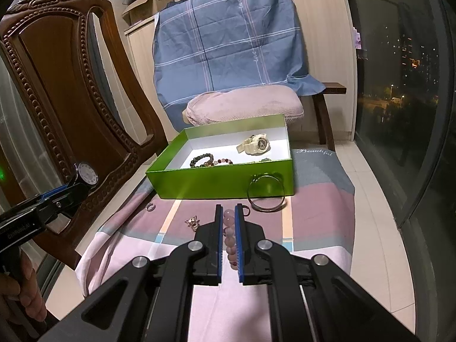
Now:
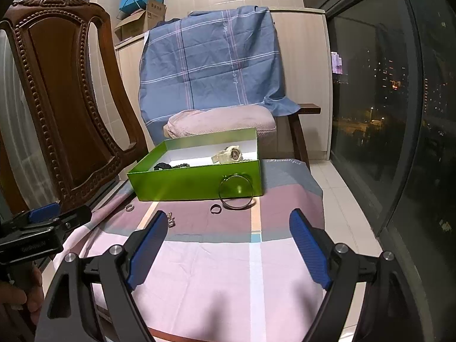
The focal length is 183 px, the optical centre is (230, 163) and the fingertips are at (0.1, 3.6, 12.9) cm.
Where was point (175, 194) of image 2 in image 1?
[199, 192]
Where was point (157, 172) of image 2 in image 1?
[178, 170]
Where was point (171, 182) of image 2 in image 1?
[195, 179]
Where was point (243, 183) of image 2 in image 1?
[273, 182]
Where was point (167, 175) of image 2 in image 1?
[189, 173]
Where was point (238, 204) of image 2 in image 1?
[268, 205]
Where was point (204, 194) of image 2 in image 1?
[230, 192]
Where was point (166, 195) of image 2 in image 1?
[189, 193]
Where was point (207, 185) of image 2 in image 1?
[234, 183]
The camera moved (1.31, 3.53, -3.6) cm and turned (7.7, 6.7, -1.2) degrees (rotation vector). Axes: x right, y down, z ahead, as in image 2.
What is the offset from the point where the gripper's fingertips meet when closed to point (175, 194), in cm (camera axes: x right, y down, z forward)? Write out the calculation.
Same point in image 1: (199, 192)
Lens distortion: small
Without the rotation = (199, 192) rotated by (-7.7, -6.7, 1.2) degrees = (174, 218)
Disparity in y = 218 - 194 = 24 px
Pixels from centre = 218 - 163 = 55 px
Depth = (focal length * move down - pixels from centre * move ahead) / disparity = (183 * 3.53 - 55 * (-3.6)) / 24 = (645.99 - (-198)) / 24 = 843.99 / 24 = 35.2 cm
Right of the camera ≈ -11.0 cm
Down from the camera ≈ 6.2 cm
Offset = (right, down, depth) - fingertips = (-11.0, 6.2, 35.2) - (0.1, 3.6, 12.9) = (-11.1, 2.6, 22.3) cm
Between the fingers? no
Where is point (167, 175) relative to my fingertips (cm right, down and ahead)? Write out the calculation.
Same point in image 1: (189, 173)
Lens distortion: small
Without the rotation = (189, 173) rotated by (-7.7, -6.7, 1.2) degrees = (164, 198)
Disparity in y = 198 - 175 = 23 px
Pixels from centre = 198 - 163 = 35 px
Depth = (focal length * move down - pixels from centre * move ahead) / disparity = (183 * 3.53 - 35 * (-3.6)) / 23 = (645.99 - (-126)) / 23 = 771.99 / 23 = 33.6 cm
Right of the camera ≈ -12.1 cm
Down from the camera ≈ 2.3 cm
Offset = (right, down, depth) - fingertips = (-12.1, 2.3, 33.6) - (0.1, 3.6, 12.9) = (-12.2, -1.3, 20.7) cm
Between the fingers? no
